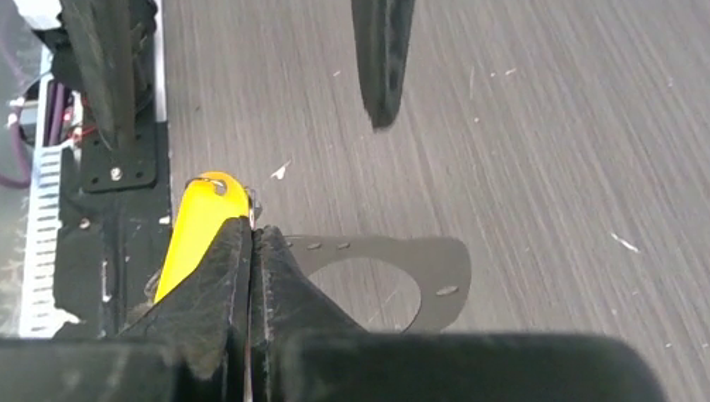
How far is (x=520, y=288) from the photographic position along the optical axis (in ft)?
1.70

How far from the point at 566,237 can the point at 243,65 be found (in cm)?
33.4

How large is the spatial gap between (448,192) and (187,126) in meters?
0.25

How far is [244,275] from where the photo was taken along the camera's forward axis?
10.7 cm

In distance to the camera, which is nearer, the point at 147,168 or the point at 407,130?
the point at 147,168

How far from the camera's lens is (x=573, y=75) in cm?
61.2

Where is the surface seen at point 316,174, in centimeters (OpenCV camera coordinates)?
(-3.6, -2.5, 55.0)

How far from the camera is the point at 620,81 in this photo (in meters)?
0.61

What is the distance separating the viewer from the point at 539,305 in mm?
514

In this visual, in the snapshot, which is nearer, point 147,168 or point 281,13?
point 147,168

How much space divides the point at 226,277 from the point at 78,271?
44.4 cm

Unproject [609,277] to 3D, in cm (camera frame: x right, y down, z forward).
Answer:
(20.1, 6.0, 52.8)

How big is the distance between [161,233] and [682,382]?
0.42 m

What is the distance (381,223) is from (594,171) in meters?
0.20

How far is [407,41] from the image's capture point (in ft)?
0.46

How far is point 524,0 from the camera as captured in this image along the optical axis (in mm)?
650

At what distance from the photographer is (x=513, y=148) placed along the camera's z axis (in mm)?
574

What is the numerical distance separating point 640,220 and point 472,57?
209 millimetres

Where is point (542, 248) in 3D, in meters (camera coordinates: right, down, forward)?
(0.152, 0.038, 0.534)

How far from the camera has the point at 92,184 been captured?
520 millimetres

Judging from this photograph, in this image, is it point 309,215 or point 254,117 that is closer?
point 309,215
